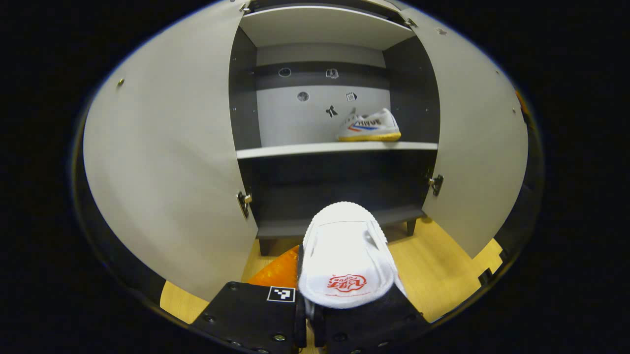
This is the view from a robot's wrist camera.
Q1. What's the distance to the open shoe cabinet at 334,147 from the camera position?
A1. The camera is 25.6 cm from the open shoe cabinet at 334,147.

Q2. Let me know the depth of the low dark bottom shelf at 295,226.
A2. It's 32.1 cm away.

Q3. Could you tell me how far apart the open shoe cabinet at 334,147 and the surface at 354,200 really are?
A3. Around 20.5 cm.

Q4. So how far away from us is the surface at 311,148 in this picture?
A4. Its depth is about 25.3 cm.

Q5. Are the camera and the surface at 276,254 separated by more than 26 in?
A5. no

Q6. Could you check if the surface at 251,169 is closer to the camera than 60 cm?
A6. yes

